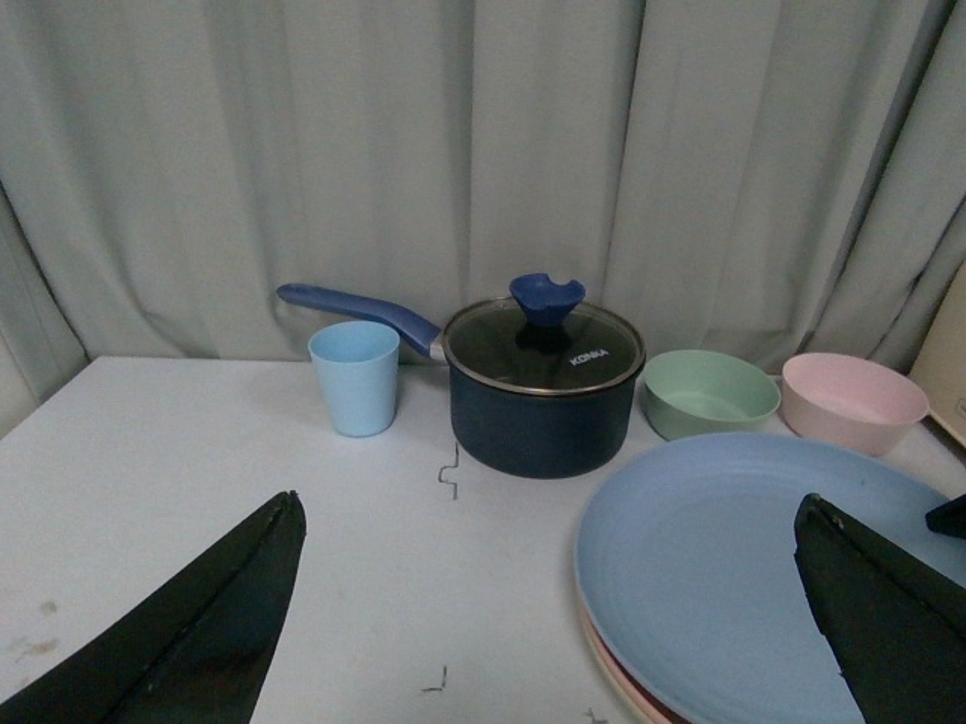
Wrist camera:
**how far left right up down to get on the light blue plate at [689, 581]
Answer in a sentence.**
Getting the TCP in line with the light blue plate at [689, 581] takes 12.7 cm right and 24.8 cm down.

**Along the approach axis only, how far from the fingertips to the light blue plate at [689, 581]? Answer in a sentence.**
The gripper's remaining advance to be level with the light blue plate at [689, 581] is 19.5 cm.

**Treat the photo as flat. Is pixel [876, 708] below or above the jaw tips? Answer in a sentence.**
Pixel [876, 708] appears below the jaw tips in the photo.

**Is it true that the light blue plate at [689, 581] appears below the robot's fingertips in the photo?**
Yes.

